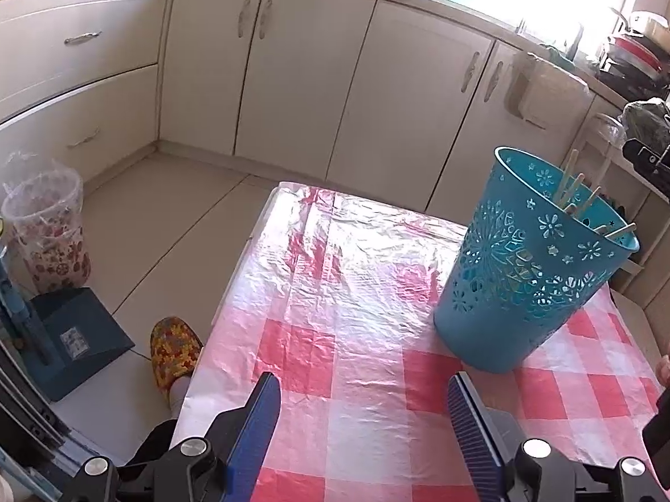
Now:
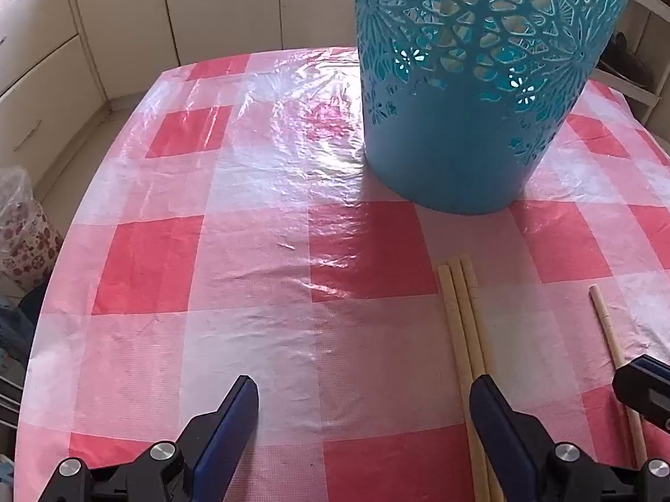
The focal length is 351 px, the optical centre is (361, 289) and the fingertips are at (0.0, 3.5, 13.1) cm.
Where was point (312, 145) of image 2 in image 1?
[402, 303]
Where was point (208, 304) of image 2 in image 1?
[344, 398]
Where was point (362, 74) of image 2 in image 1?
[458, 277]
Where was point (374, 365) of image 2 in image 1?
[438, 449]
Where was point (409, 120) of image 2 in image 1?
[478, 316]
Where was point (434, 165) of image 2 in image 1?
[482, 343]
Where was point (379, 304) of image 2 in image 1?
[442, 417]
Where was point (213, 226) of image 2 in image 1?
[343, 345]
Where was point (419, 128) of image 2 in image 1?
[483, 323]
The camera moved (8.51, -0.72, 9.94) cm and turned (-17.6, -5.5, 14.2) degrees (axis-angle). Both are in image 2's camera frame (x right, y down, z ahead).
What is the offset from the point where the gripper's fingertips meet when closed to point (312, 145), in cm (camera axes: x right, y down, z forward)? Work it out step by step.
Same point in image 1: (402, 303)
Lens distortion: small
Corrected for the turn = (402, 303) rotated by (17.6, 5.5, -14.2) degrees = (427, 178)
Parallax in x = 427 - 312 = 115 px
Pixels from centre = 427 - 361 = 66 px
Depth = (focal length · move right - pixels from centre · move ahead) / parallax = (351 · 8.51 - 66 · 9.94) / 115 = (2987.01 - 656.04) / 115 = 2330.97 / 115 = 20.3 cm
Right of the camera ≈ -3.0 cm
Down from the camera ≈ -8.9 cm
From the fingertips = (right, down, depth) - fingertips = (-3.0, -8.9, 20.3) - (0.0, 3.5, 13.1) = (-3.0, -12.4, 7.2) cm
If I closed now, would that point be between the fingertips? no
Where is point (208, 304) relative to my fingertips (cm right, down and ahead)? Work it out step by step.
Same point in image 1: (344, 398)
Lens distortion: small
Corrected for the turn = (344, 398) rotated by (17.6, 5.5, -14.2) degrees = (391, 285)
Parallax in x = 391 - 208 = 183 px
Pixels from centre = 391 - 361 = 30 px
Depth = (focal length · move right - pixels from centre · move ahead) / parallax = (351 · 8.51 - 30 · 9.94) / 183 = (2987.01 - 298.2) / 183 = 2688.81 / 183 = 14.7 cm
Right of the camera ≈ -6.8 cm
Down from the camera ≈ 0.7 cm
From the fingertips = (right, down, depth) - fingertips = (-6.8, 0.7, 14.7) - (0.0, 3.5, 13.1) = (-6.8, -2.8, 1.6) cm
If I closed now, would that point be between the fingertips? no
